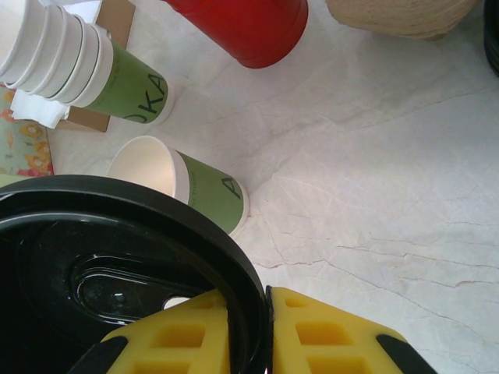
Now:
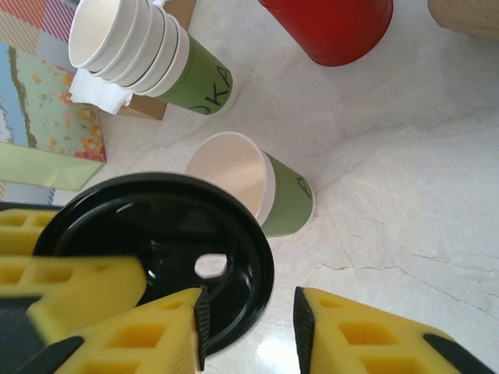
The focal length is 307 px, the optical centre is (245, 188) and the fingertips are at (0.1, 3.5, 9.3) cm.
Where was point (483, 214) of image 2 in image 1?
[395, 201]
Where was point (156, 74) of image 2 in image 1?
[78, 83]
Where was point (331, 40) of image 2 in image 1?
[249, 42]
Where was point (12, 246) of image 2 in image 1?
out of view
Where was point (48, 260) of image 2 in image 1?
out of view
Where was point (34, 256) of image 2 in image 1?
out of view
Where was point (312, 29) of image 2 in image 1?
[226, 32]
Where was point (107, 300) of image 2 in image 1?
out of view
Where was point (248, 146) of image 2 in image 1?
[159, 148]
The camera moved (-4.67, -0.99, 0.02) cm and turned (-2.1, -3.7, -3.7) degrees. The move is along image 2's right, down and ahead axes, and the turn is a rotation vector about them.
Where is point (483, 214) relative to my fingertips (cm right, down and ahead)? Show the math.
In image 1: (395, 201)
Lens distortion: small
Without the rotation = (395, 201) rotated by (2.1, 3.7, 3.7) degrees = (419, 201)
Shift in x = 419 - 483 = -64 px
Pixels from centre = 419 - 245 = 174 px
Depth = (focal length * move right - pixels from centre * move ahead) / shift = (307 * (-4.67) - 174 * 0.02) / (-64) = (-1433.69 - 3.48) / (-64) = -1437.17 / (-64) = 22.5 cm
Right of the camera: about 17.7 cm
Down from the camera: about 2.0 cm
Offset = (right, down, depth) - fingertips = (17.7, 2.0, 22.5) - (0.1, 3.5, 9.3) = (17.6, -1.5, 13.2) cm
Between the fingers? no
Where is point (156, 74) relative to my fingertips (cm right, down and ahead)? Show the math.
In image 1: (78, 83)
Lens distortion: small
Without the rotation = (78, 83) rotated by (2.1, 3.7, 3.7) degrees = (108, 64)
Shift in x = 108 - 156 = -48 px
Pixels from centre = 108 - 245 = -137 px
Depth = (focal length * move right - pixels from centre * move ahead) / shift = (307 * (-4.67) - (-137) * 0.02) / (-48) = (-1433.69 - (-2.74)) / (-48) = -1430.95 / (-48) = 29.8 cm
Right of the camera = (x - centre x) * depth / focal length = (156 - 245) * 29.8 / 307 = -8.6 cm
Down from the camera = (y - centre y) * depth / focal length = (74 - 188) * 29.8 / 307 = -11.1 cm
Offset = (right, down, depth) - fingertips = (-8.6, -11.1, 29.8) - (0.1, 3.5, 9.3) = (-8.7, -14.6, 20.5) cm
Between the fingers? no
